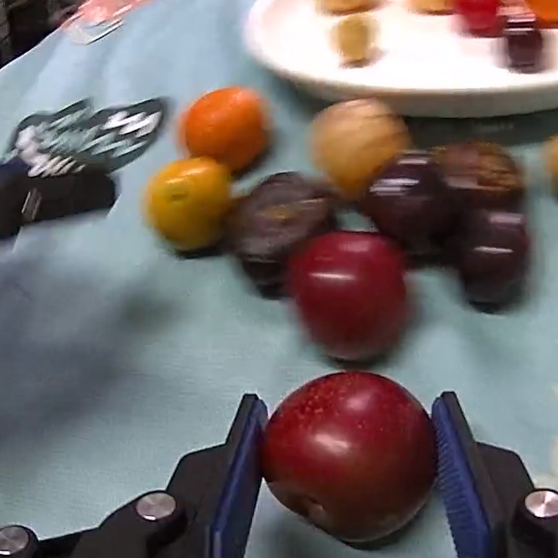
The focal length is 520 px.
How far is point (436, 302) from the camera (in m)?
0.172
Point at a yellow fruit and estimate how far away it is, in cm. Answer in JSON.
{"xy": [189, 197], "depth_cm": 18.5}
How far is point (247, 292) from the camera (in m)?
0.189
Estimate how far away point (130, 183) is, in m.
0.251
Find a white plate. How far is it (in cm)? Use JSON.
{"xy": [426, 68], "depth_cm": 26.1}
